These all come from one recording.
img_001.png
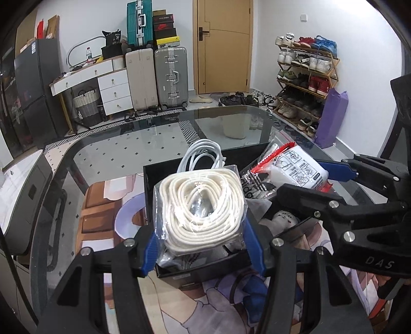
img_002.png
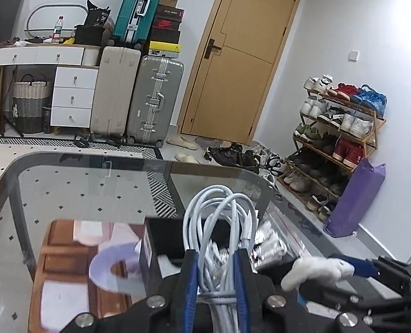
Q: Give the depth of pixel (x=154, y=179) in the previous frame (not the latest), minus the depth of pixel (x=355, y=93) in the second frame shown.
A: -1.210 m
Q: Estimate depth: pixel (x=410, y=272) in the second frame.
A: 0.156 m
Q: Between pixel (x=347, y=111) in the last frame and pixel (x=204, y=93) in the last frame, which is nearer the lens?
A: pixel (x=347, y=111) in the last frame
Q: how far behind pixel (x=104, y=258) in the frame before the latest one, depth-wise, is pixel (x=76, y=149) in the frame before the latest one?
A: 0.311 m
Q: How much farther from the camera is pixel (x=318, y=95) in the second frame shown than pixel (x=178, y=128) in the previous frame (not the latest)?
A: 1.224 m
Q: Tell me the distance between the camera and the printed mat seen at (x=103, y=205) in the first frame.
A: 0.206 m
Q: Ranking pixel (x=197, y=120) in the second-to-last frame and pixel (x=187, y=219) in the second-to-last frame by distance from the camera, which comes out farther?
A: pixel (x=197, y=120) in the second-to-last frame
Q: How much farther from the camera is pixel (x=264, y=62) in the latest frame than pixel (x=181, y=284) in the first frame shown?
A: 2.329 m
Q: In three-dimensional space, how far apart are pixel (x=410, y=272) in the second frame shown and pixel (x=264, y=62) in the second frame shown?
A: 2.663 m
